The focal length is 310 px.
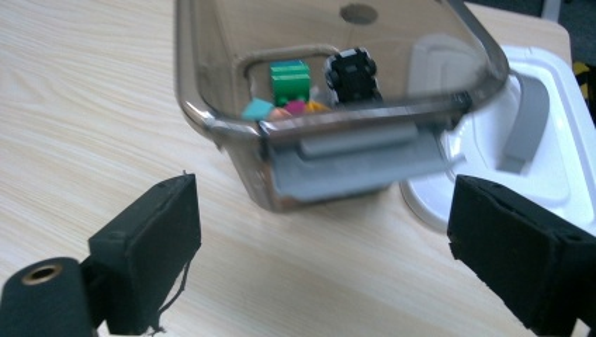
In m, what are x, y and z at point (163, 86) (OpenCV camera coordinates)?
(-0.141, -0.086, 0.321)

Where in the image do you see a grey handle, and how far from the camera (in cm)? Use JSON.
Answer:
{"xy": [525, 129], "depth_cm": 24.6}

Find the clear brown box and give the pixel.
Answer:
[232,90]

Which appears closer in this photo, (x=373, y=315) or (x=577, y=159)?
(x=373, y=315)

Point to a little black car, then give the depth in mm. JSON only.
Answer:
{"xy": [354, 75], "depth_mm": 264}

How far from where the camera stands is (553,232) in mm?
63

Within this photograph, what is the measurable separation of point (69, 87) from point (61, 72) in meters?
0.03

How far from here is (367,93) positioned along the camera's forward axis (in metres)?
0.27

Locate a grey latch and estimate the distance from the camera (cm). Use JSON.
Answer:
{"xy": [352, 164], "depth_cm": 13.9}

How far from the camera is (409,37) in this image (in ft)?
1.20

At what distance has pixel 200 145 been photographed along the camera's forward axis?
0.924ft

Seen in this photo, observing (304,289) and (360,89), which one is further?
(360,89)

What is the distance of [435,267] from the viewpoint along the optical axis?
8.77 inches

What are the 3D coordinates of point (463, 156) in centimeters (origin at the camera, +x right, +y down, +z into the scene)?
(14.5, -1.0, 26.7)

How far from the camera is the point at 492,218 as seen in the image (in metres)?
0.08

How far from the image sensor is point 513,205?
0.240ft

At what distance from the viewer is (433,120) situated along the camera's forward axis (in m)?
0.14

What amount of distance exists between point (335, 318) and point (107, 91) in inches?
12.16

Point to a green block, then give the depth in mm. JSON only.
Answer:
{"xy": [290, 80], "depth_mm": 248}

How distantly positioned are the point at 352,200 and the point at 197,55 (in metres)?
0.16

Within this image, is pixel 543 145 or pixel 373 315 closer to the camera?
pixel 373 315

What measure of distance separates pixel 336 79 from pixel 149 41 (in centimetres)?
24.4
